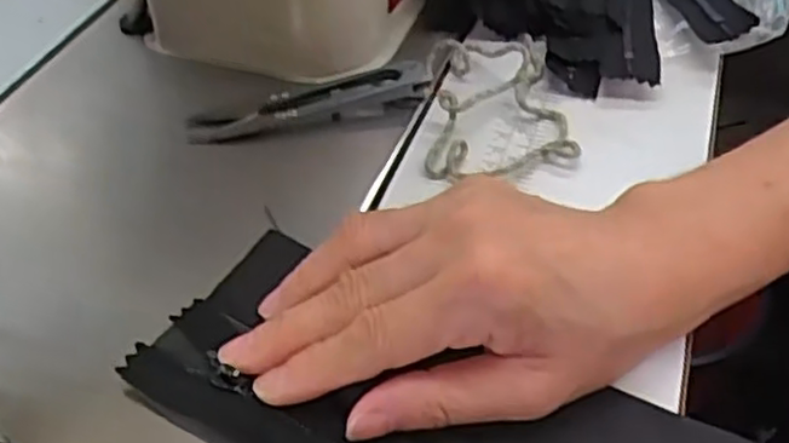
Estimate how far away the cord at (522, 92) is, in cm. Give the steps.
Endpoints: (427, 153), (581, 153)
Real size ≈ 6.7 cm
Apparent size = 581 − 427 = 154 px
Focal length ≈ 840 px
Depth = focal length × real size ÷ apparent size = 840 × 6.7 ÷ 154 = 36.5 cm
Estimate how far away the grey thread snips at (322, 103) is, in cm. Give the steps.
Endpoints: (187, 136), (428, 75)
Real size ≈ 10.7 cm
Apparent size = √((428 − 187)² + (136 − 75)²) = 249 px
Depth = focal length × real size ÷ apparent size = 840 × 10.7 ÷ 249 = 36.1 cm
